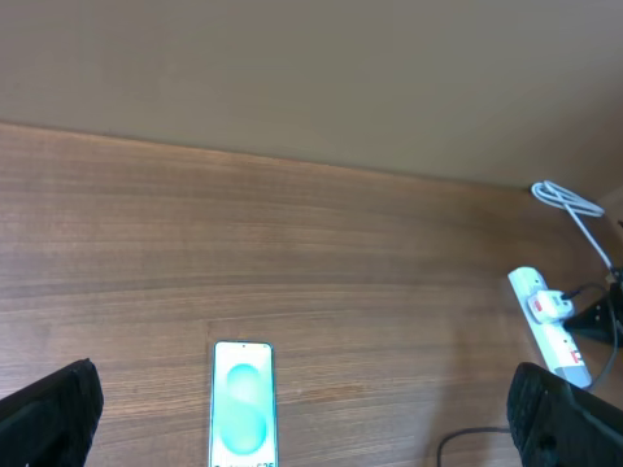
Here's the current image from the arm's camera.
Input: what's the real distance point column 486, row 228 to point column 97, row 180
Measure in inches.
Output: roughly 25.8 inches
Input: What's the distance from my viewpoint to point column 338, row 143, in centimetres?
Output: It's 69.3 centimetres away.
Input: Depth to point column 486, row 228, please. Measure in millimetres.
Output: 789 millimetres, roughly.
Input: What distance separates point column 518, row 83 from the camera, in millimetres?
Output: Maybe 651 millimetres.
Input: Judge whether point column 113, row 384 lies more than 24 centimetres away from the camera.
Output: Yes.
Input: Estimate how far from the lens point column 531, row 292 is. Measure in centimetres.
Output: Approximately 70.2 centimetres.
